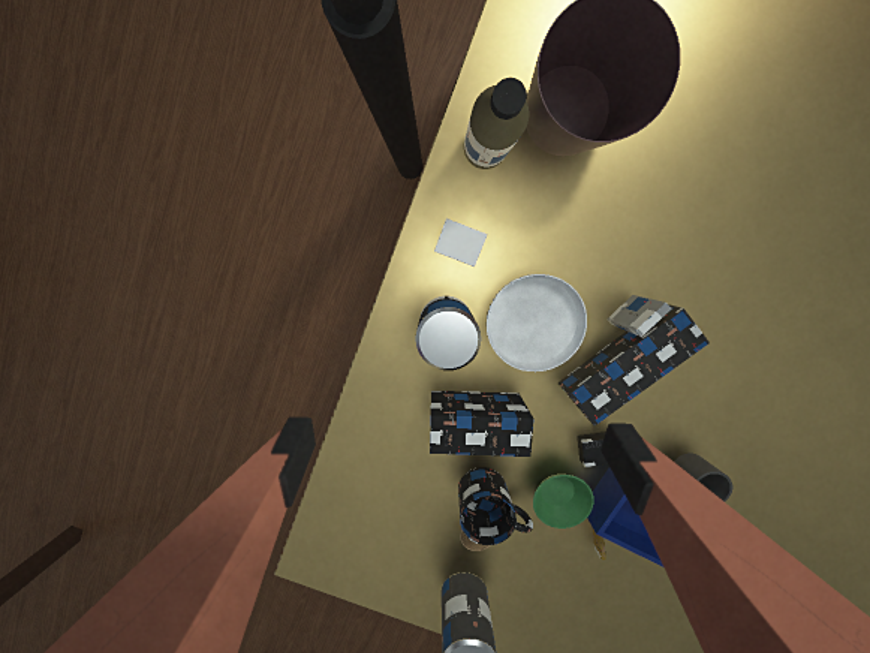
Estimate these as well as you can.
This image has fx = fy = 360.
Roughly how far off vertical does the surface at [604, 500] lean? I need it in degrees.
about 0°
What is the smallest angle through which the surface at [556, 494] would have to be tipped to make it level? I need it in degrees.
about 0°
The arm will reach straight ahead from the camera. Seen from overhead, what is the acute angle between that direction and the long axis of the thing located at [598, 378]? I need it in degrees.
about 49°
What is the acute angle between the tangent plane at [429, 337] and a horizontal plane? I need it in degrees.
about 0°
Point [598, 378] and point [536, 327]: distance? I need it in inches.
about 4.0in
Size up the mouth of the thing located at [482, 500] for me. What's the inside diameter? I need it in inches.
about 2.9in
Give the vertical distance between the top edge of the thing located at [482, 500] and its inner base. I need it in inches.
about 2.5in
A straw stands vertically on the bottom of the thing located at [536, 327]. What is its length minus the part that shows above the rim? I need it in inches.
about 0.7in
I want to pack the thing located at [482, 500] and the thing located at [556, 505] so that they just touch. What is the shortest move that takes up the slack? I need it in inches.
about 0.4in
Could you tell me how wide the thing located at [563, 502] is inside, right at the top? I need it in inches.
about 3.2in
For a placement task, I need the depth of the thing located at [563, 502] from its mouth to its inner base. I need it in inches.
about 1.0in
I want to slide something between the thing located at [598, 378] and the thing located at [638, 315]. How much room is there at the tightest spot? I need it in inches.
about 0.8in
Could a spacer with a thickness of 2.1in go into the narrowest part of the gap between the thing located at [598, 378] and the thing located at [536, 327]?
no
